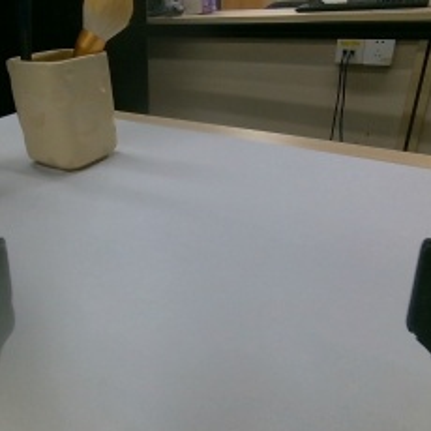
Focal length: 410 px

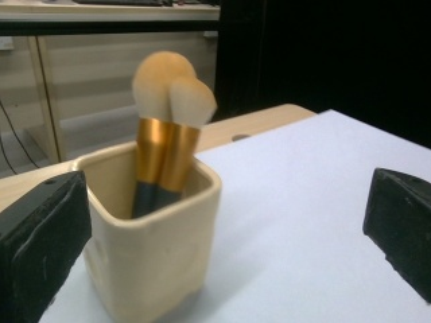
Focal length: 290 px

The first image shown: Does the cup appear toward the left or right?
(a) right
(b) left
(b) left
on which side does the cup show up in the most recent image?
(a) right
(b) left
(b) left
